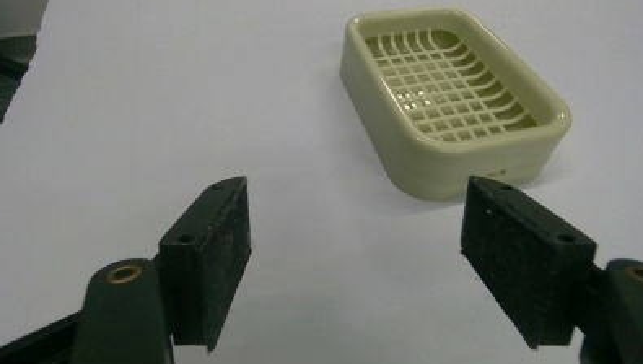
How distant is the surface at (104, 75) from the surface at (347, 286)?

about 20.6 cm

Is the separation between the surface at (347, 286) and the camera under 40 cm? True or false?

true

So how far away from us is the surface at (288, 332) in this picture?

about 13.4 cm

From this vantage point, how far off is the surface at (295, 109)?

about 21.0 cm

Check whether the distance from the camera to the surface at (25, 216) is below 8 cm. True or false?

false

